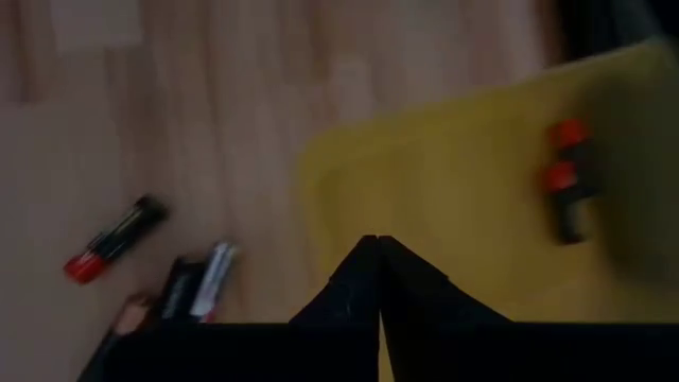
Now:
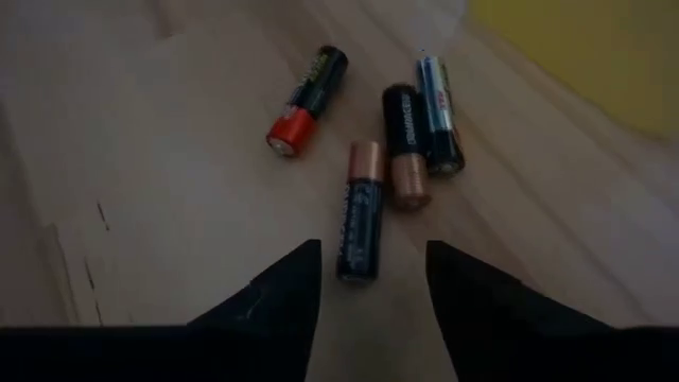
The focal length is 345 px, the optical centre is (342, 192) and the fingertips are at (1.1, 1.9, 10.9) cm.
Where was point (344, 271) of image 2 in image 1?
out of view
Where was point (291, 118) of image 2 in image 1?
[84, 262]
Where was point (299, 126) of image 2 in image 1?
[89, 270]
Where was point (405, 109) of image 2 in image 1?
[175, 290]
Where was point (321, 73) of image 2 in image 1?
[126, 229]
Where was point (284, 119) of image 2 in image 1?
[79, 260]
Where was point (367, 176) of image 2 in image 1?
[121, 333]
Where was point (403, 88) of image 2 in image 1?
[188, 267]
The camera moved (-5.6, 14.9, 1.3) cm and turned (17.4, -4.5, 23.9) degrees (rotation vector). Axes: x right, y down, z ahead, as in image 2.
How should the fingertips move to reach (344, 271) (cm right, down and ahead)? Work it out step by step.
Match in image 1: out of view, so can't triangulate
Estimated depth ≈ 10.8 cm
Right of the camera = (x − centre x) × depth ÷ focal length = (344 − 342) × 10.8 ÷ 345 = 0.1 cm
Down from the camera = (y − centre y) × depth ÷ focal length = (271 − 192) × 10.8 ÷ 345 = 2.5 cm
From the fingertips = (right, down, depth) − fingertips = (0.1, 2.5, 10.8) − (1.1, 1.9, 10.9) = (-1.0, 0.6, -0.1) cm
Is that point where the fingertips would close? yes
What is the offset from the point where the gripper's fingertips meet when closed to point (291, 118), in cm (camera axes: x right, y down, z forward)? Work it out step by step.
Match in image 1: (84, 262)
Lens distortion: small
With the camera's turn undone = (84, 262) rotated by (-17.4, 4.5, -23.9) degrees = (163, 482)
Disparity in y = 482 − 118 = 364 px
Pixels from centre = 482 − 192 = 290 px
Depth = (focal length × move down − pixels from centre × move ahead) ÷ disparity = (345 × 14.9 − 290 × 1.3) ÷ 364 = (5140.5 − 377) ÷ 364 = 4763.5 ÷ 364 = 13.1 cm
Right of the camera = (x − centre x) × depth ÷ focal length = (291 − 342) × 13.1 ÷ 345 = -1.9 cm
Down from the camera = (y − centre y) × depth ÷ focal length = (118 − 192) × 13.1 ÷ 345 = -2.8 cm
From the fingertips = (right, down, depth) − fingertips = (-1.9, -2.8, 13.1) − (1.1, 1.9, 10.9) = (-3.0, -4.7, 2.2) cm
Is that point where the fingertips would close? no
